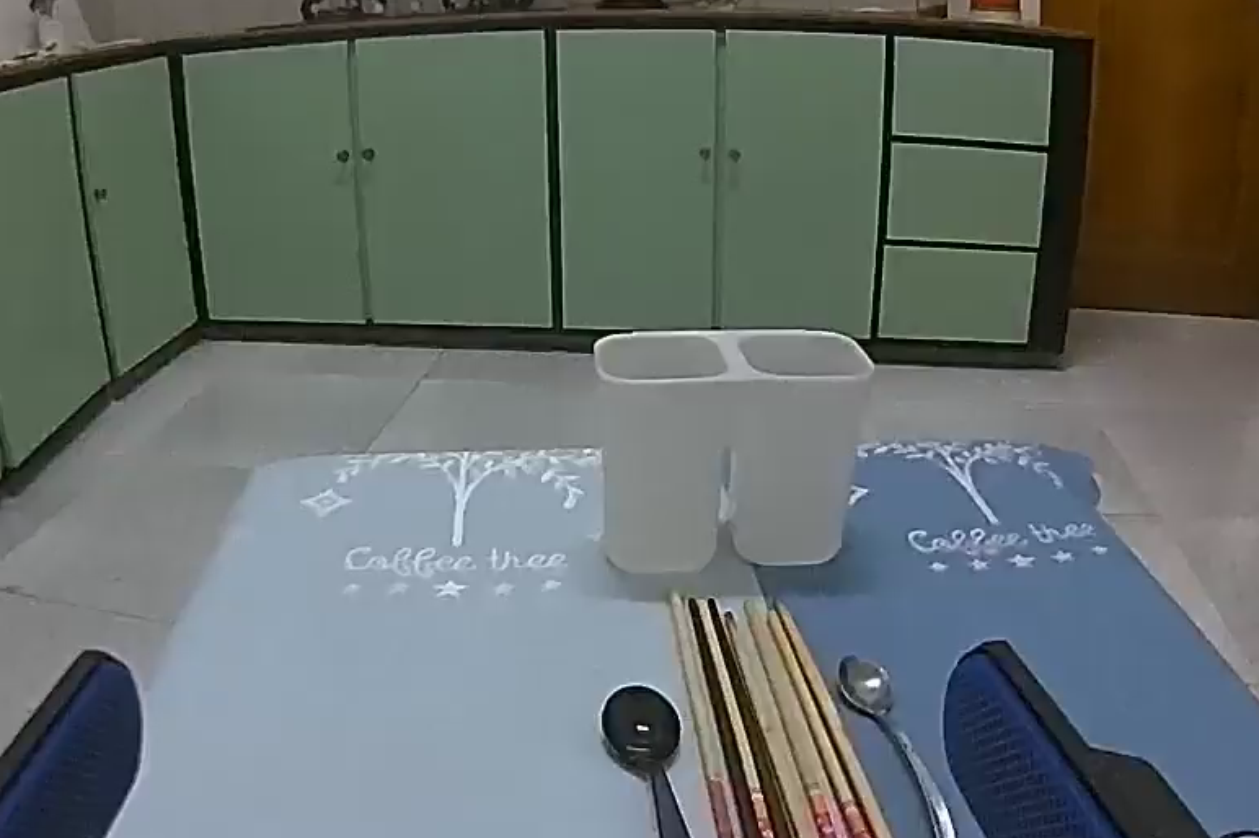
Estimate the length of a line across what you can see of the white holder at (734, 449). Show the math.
Real size ≈ 14.6 cm
Edges: (600, 457), (859, 450)
Size in the image = √((859 − 600)² + (457 − 450)²) = 259 px
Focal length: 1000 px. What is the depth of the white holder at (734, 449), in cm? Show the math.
Distance from the camera = focal length × real size / size in the image = 1000 × 14.6 / 259 = 56.4 cm
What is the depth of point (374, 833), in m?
0.383
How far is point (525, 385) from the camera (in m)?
2.180
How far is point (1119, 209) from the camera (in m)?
2.466
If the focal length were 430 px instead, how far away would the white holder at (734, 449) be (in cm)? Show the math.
Distance from the camera = focal length × real size / size in the image = 430 × 14.6 / 259 = 24.2 cm
